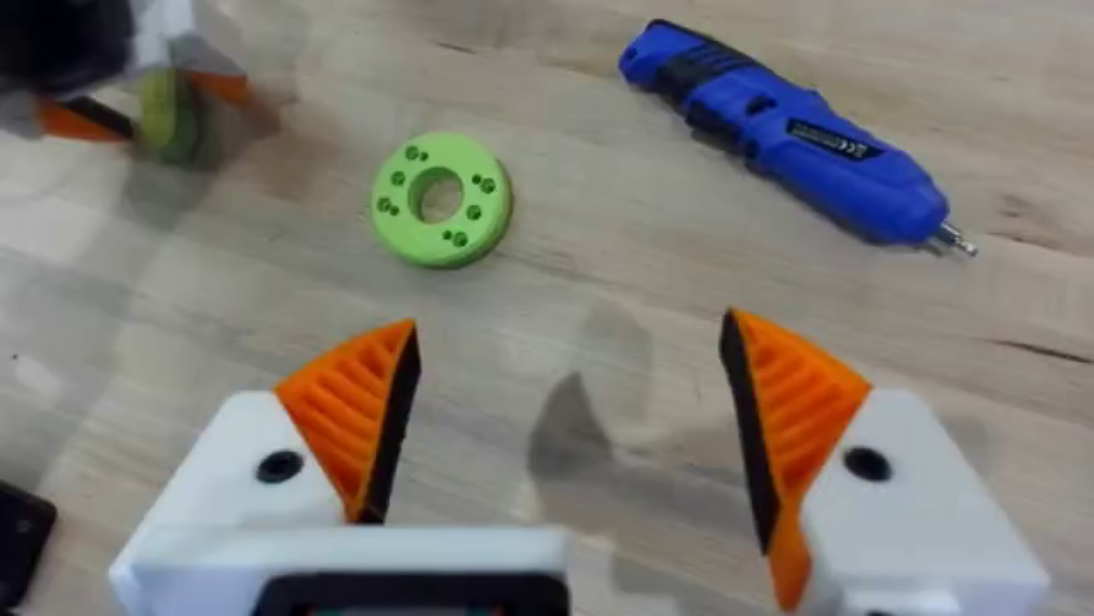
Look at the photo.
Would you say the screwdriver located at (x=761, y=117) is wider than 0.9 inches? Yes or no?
Yes

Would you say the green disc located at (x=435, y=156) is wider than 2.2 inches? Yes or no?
Yes

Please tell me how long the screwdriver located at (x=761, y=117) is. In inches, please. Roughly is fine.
Approx. 9 inches

